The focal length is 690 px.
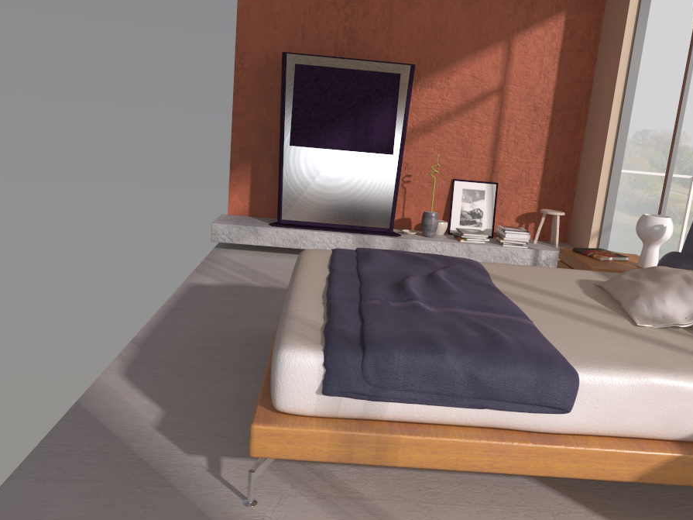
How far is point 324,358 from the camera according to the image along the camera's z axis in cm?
237

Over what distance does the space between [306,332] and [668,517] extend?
153 centimetres

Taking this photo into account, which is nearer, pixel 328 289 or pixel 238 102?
pixel 328 289

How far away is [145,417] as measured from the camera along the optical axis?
3.00 metres

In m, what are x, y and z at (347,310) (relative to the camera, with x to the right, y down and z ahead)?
(0.00, 0.20, 2.78)

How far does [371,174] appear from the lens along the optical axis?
6431 millimetres

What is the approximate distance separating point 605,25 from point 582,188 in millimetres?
1550

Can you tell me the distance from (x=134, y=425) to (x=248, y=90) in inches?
175

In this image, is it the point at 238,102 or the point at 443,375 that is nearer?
the point at 443,375

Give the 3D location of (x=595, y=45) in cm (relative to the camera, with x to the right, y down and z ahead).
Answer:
(241, -207, 666)

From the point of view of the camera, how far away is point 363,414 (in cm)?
241

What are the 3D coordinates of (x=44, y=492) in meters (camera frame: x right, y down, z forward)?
(-1.04, 0.80, 2.37)

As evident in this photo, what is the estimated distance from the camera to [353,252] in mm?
4023

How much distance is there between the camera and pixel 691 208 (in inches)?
839

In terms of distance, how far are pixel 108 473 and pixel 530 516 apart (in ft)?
5.11

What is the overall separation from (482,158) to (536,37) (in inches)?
49.0

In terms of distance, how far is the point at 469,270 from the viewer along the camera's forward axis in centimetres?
371

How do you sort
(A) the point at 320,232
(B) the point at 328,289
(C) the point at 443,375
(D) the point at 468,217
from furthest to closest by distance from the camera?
(D) the point at 468,217 > (A) the point at 320,232 > (B) the point at 328,289 > (C) the point at 443,375

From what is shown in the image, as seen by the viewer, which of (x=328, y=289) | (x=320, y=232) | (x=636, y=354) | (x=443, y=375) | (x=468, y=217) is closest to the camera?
(x=443, y=375)

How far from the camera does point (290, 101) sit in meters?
6.32

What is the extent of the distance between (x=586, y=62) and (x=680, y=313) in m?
4.33

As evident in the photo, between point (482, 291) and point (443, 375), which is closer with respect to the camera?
point (443, 375)

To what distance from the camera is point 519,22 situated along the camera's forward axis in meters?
6.60
